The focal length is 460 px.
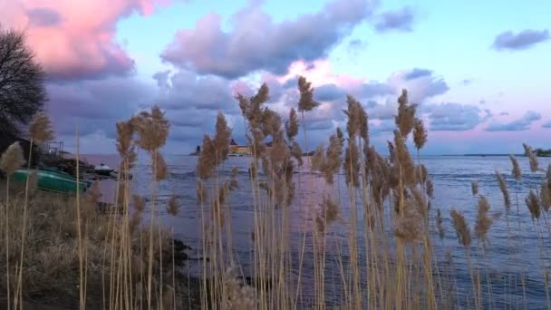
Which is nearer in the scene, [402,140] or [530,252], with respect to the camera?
[402,140]

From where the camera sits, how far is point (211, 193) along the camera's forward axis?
3984mm

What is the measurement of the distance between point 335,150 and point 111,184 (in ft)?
118

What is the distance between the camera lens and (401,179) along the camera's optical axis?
2771 millimetres

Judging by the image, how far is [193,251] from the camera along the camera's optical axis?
11727 millimetres

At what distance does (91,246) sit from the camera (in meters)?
7.59

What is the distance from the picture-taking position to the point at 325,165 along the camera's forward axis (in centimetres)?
297

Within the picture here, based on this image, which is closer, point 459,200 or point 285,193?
point 285,193

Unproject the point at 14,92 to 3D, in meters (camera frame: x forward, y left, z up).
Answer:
(33.31, 18.89, 4.49)

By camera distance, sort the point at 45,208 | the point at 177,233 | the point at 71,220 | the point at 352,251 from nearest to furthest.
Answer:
the point at 352,251 → the point at 71,220 → the point at 45,208 → the point at 177,233

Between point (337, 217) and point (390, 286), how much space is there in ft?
3.15

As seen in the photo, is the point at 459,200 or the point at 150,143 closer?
the point at 150,143

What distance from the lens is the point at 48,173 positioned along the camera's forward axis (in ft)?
65.0

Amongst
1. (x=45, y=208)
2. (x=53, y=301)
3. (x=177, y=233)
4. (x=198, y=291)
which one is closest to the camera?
(x=53, y=301)

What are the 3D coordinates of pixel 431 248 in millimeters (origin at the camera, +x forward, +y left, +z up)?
(4117, -1396, -838)

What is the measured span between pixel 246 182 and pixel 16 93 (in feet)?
58.7

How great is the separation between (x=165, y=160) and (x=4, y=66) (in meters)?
36.3

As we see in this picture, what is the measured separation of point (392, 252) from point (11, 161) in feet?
20.0

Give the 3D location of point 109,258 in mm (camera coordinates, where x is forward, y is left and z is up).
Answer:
(7312, 2638, -1646)

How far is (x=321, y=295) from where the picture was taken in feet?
11.4

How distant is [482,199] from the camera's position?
3.09 m

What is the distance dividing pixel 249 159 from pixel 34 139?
1740mm

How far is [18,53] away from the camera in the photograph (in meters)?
34.2
